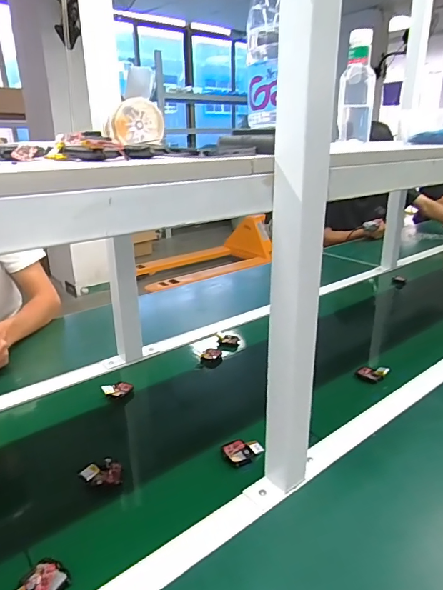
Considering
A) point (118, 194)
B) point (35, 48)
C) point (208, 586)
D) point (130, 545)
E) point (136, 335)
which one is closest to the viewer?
point (118, 194)

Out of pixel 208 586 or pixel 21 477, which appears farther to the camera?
pixel 21 477

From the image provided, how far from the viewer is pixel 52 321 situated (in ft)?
3.34

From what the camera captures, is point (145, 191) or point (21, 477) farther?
point (21, 477)

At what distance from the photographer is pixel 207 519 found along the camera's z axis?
0.52 metres

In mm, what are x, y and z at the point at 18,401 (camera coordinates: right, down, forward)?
(-373, 195, 782)

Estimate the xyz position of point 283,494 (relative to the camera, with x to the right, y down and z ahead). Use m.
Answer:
(0.079, 0.254, 0.540)

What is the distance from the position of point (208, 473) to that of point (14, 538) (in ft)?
2.01

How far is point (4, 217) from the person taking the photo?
299mm

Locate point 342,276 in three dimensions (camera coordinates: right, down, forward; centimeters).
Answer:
(42.9, -6.7, 150.3)

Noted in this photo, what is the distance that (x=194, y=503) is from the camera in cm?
54.7

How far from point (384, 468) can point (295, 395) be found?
201 mm

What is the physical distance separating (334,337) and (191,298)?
1.18 metres

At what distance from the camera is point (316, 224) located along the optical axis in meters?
0.44

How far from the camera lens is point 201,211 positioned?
388mm

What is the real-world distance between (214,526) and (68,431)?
2.274 feet

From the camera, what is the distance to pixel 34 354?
0.93 meters

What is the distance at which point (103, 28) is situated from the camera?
26.36 inches

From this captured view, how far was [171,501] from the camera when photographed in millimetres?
563

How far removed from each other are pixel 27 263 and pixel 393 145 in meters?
0.84

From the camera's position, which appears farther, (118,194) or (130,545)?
(130,545)

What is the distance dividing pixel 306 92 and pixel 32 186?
0.25m

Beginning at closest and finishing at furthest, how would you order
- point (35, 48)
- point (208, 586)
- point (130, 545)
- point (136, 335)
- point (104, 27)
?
point (208, 586) → point (130, 545) → point (104, 27) → point (136, 335) → point (35, 48)
